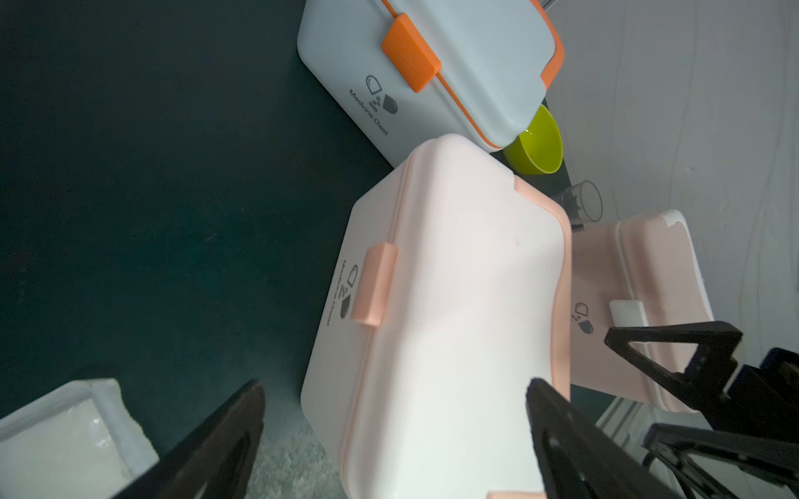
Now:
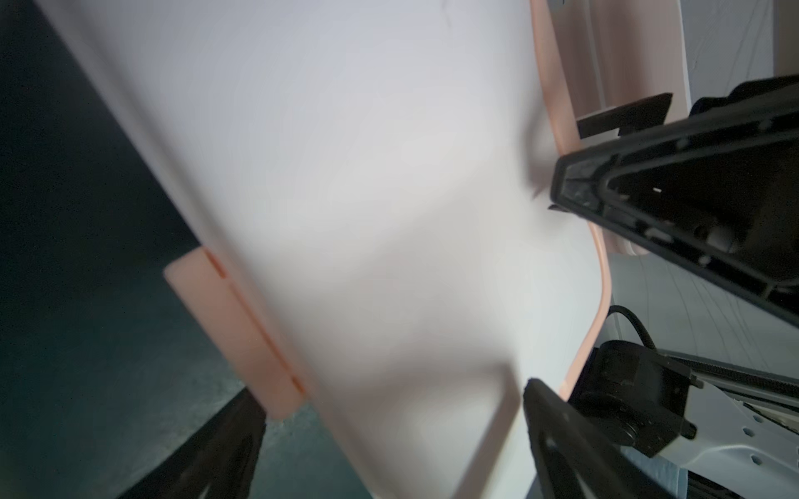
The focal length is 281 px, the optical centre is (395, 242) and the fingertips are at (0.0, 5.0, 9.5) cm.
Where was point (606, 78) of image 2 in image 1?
[632, 280]
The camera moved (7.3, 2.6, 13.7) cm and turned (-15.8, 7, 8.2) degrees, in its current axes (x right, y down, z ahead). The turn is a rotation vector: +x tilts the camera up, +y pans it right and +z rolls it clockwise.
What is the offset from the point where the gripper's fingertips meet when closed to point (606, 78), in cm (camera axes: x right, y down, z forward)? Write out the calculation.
Same point in image 1: (632, 280)
Lens distortion: small, but non-square pixels can throw off triangulation
Estimated depth ≈ 20.9 cm
Right of the camera ≈ 15.8 cm
Down from the camera ≈ -11.5 cm
Offset = (right, down, depth) - fingertips = (15.8, -11.5, 20.9) - (0.0, 5.0, 9.5) = (15.8, -16.5, 11.4) cm
Would the fingertips close on that exact spot? no
